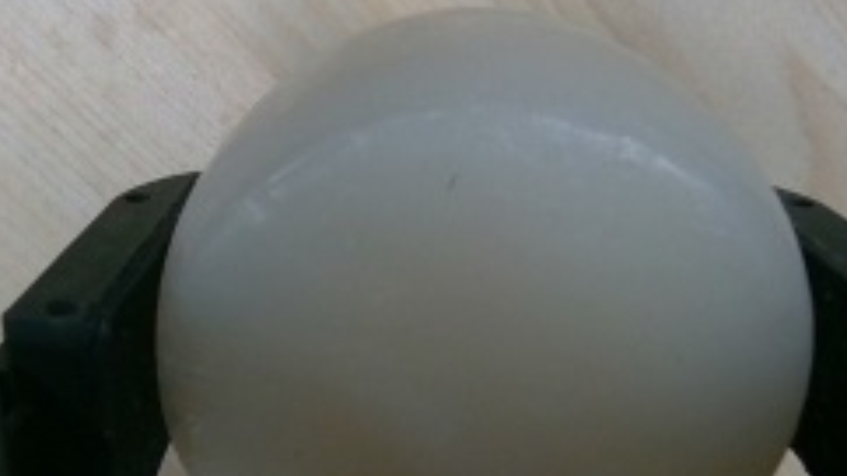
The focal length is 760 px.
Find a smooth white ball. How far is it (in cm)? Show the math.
Location: (488, 292)
Edges: (162, 304), (806, 304)
Apparent size = 806 - 162 = 644 px
Physical size ≈ 6.2 cm
Distance = focal length × physical size / apparent size = 760 × 6.2 / 644 = 7.3 cm
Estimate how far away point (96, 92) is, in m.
0.143
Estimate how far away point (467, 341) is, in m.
0.070
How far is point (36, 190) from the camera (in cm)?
14.9
